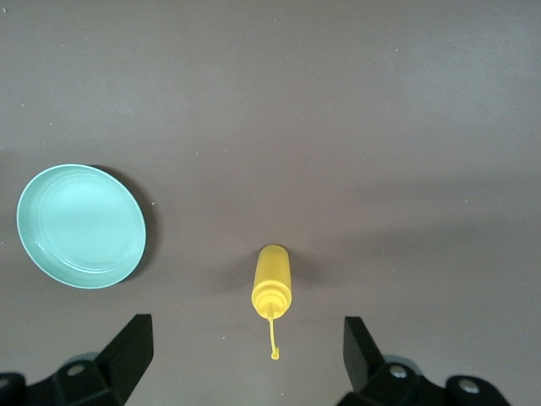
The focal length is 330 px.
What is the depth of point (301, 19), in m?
0.443
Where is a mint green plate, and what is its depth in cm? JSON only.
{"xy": [79, 220], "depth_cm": 51.4}
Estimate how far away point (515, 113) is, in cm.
46.3
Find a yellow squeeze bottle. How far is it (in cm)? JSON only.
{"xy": [271, 293], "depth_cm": 37.7}
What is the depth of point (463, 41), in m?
0.443
